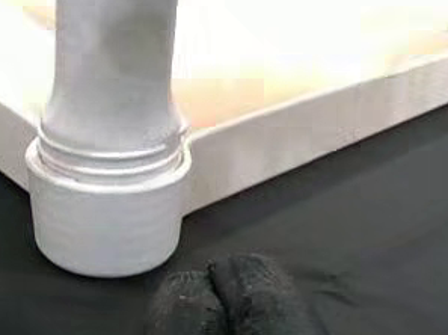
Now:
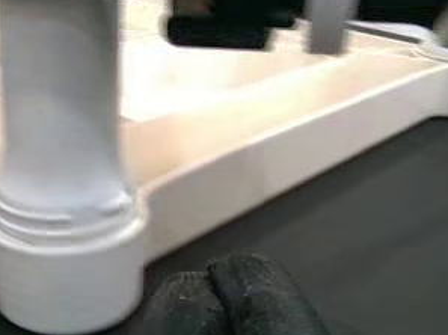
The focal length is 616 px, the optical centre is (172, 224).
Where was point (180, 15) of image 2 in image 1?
moved
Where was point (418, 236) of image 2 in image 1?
out of view
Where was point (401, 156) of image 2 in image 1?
[442, 134]
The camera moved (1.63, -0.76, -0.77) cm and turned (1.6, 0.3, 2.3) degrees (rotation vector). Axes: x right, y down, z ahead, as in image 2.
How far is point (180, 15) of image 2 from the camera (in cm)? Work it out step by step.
Match in image 1: it moved, so can't triangulate
Depth ≈ 14.7 cm
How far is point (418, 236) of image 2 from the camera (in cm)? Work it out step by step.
Match in image 1: out of view, so can't triangulate
Depth ≈ 28.7 cm
